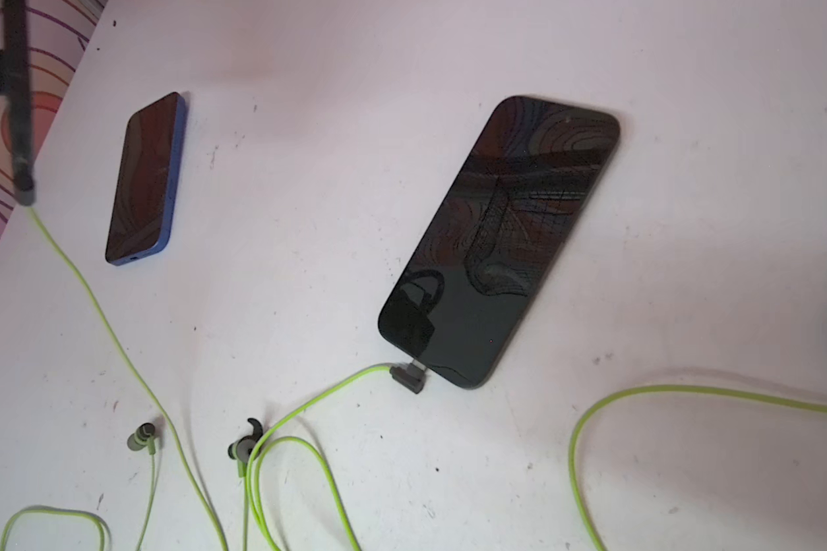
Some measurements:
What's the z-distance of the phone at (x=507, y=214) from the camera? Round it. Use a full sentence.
From the lens, the phone at (x=507, y=214) is about 9 inches away.
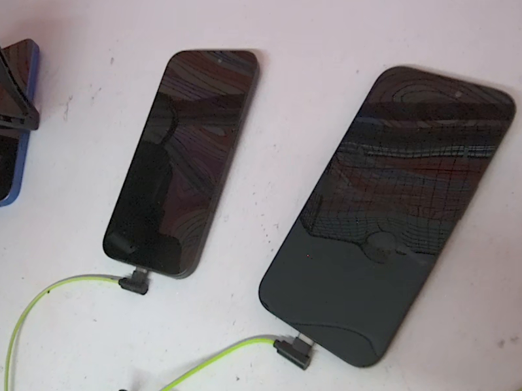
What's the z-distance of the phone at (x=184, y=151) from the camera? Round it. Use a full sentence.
From the lens, the phone at (x=184, y=151) is about 12 inches away.
